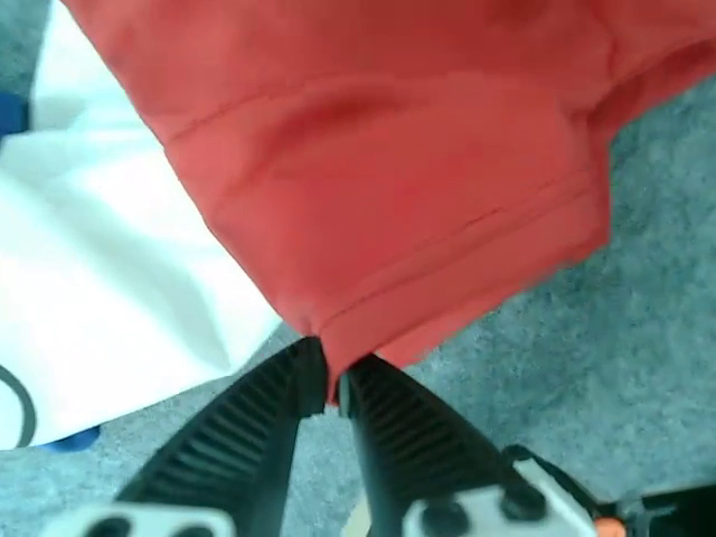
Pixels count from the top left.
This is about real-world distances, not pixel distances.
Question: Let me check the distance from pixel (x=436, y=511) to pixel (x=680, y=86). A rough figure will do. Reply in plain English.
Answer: Around 18 centimetres, point to point.

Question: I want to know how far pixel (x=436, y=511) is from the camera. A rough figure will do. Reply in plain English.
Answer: 7 centimetres.

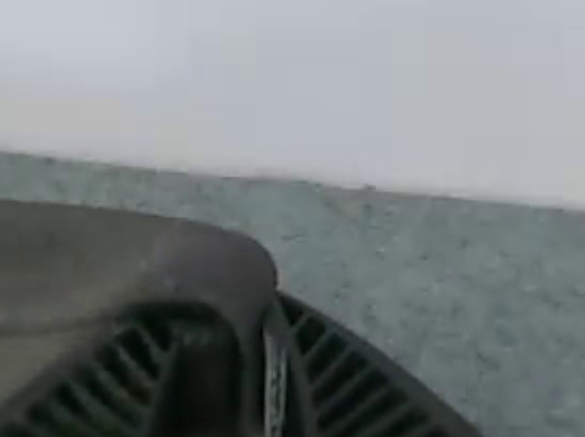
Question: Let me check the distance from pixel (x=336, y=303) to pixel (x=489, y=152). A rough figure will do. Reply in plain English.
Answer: Around 13 centimetres, point to point.

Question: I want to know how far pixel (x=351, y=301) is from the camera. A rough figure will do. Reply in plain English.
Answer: 50 centimetres.

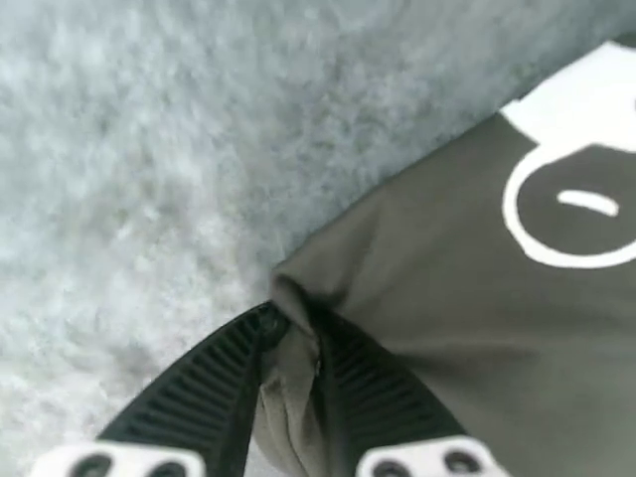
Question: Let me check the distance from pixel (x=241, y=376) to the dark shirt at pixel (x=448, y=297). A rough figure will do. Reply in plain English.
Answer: Around 5 centimetres, point to point.

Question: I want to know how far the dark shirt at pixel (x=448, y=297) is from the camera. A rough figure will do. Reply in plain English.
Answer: 11 centimetres.

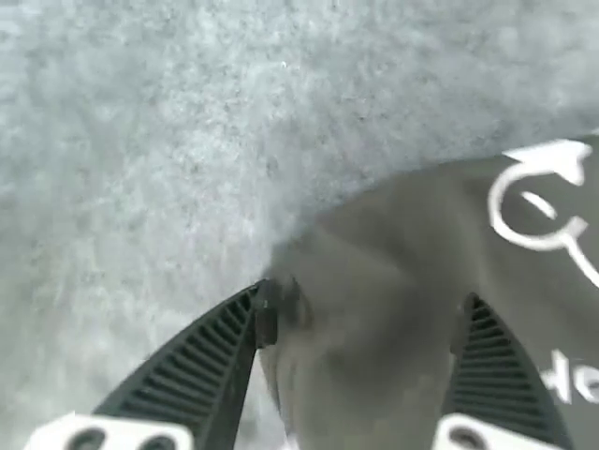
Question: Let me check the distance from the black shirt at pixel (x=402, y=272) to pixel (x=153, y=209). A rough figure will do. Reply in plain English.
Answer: Around 9 centimetres, point to point.

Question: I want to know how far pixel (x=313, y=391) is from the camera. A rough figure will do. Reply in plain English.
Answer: 15 centimetres.

